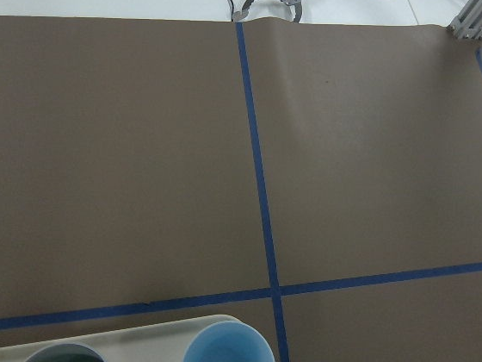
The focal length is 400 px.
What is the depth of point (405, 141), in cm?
56.1
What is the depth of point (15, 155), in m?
0.456
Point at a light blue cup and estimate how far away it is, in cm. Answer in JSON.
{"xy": [230, 340], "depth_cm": 36.8}
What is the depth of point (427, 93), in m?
0.611
